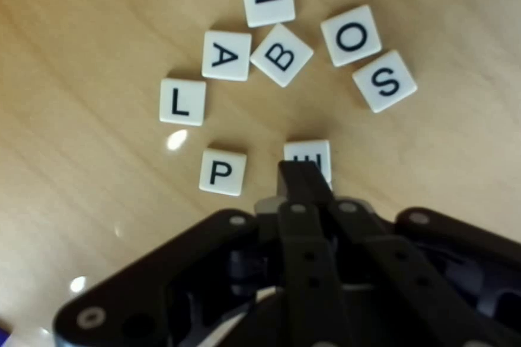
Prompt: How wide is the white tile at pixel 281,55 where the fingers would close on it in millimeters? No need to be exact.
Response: roughly 19 millimetres

